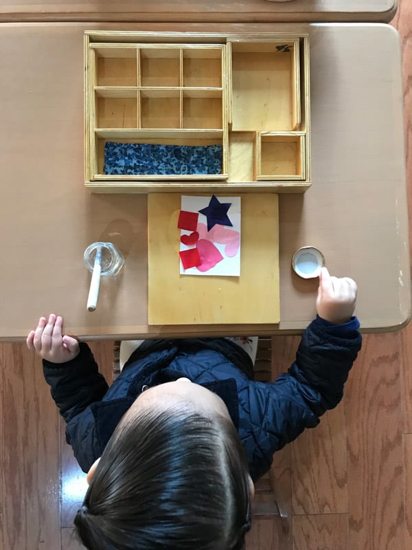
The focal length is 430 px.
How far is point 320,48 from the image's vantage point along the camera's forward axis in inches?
31.3

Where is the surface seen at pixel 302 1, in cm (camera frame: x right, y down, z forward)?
(18, -51, 80)

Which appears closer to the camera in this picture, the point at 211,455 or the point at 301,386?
the point at 211,455

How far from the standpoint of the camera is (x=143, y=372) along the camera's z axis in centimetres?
79

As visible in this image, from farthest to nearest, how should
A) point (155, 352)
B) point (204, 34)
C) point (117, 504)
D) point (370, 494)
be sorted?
point (370, 494)
point (155, 352)
point (204, 34)
point (117, 504)

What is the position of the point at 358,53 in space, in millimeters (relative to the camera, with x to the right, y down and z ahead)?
(279, -406, 795)

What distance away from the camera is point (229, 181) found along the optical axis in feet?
2.43

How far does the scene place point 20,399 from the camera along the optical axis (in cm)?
126

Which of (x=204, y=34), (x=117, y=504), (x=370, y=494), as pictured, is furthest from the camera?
(x=370, y=494)

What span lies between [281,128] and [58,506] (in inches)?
46.9

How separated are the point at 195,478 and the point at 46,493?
3.13 feet

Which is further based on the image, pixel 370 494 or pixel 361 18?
pixel 370 494

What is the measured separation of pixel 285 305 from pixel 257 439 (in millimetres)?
241

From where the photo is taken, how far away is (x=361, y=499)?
4.19 feet

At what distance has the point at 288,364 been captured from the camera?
1.28 meters

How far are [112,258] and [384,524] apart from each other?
1148mm

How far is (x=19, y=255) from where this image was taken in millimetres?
771

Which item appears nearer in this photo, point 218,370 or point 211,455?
point 211,455

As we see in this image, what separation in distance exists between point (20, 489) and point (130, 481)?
37.1 inches

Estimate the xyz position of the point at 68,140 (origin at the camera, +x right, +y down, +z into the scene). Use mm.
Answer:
(-248, -242, 780)

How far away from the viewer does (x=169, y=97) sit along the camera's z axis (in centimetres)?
80

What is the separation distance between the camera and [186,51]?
30.1 inches

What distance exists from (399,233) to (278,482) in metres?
0.84
